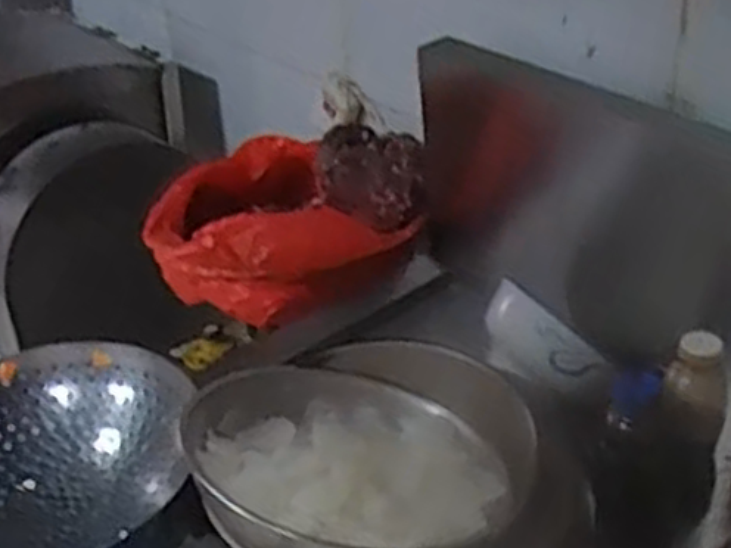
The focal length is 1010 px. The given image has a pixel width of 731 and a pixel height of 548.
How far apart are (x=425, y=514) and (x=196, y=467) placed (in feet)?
0.697

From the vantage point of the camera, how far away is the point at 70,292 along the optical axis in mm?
1728

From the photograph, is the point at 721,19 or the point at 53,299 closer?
the point at 721,19

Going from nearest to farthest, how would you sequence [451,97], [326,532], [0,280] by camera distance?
[326,532], [451,97], [0,280]

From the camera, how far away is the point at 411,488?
3.092 ft

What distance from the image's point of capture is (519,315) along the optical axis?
1076mm

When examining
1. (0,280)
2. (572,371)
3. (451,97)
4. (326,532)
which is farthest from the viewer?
(0,280)

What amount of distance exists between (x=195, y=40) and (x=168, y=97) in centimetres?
12.2

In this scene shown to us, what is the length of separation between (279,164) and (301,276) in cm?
30.1

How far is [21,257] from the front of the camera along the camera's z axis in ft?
5.343

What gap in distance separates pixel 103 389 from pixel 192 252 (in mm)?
249

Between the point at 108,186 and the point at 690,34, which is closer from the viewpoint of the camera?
the point at 690,34

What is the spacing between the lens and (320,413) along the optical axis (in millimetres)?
1038

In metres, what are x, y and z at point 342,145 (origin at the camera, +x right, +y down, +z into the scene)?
(-0.030, -0.171, 1.365)

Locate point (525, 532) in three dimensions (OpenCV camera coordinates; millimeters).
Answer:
(140, 226, 864)

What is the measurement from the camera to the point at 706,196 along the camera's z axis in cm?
112.2

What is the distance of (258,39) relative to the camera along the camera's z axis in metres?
1.787

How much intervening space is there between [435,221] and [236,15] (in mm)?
645

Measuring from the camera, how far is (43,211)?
5.292ft

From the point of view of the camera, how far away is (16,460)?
40.73 inches

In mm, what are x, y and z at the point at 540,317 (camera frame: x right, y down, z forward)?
(184, 46, 1055)

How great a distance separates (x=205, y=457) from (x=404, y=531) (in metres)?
0.198

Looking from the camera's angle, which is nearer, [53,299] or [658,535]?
[658,535]
